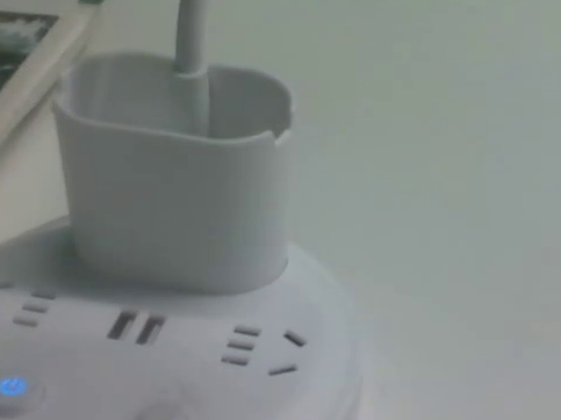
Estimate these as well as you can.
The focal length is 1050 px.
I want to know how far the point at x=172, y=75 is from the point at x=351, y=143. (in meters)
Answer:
0.148 meters
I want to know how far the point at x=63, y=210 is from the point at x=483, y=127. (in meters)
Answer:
0.187 meters
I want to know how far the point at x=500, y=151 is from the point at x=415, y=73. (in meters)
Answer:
0.076 meters
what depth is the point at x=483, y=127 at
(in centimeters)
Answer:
46.7 centimeters
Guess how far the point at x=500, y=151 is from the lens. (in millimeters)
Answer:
450 millimeters
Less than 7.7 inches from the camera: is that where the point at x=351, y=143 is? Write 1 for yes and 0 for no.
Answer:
0
